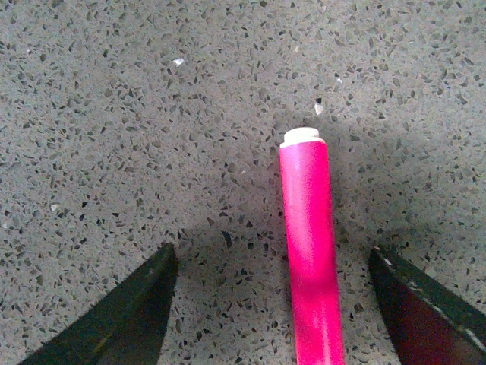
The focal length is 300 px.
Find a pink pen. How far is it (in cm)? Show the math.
Position in the image: (304, 165)
Edges: (288, 249), (334, 245)
Size in the image = √((334 − 288)² + (249 − 245)²) = 46 px
Real size ≈ 1.4 cm
Depth = focal length × real size / size in the image = 300 × 1.4 / 46 = 9.1 cm
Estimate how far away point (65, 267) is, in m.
0.103
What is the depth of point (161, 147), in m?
0.106
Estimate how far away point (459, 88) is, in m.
0.106
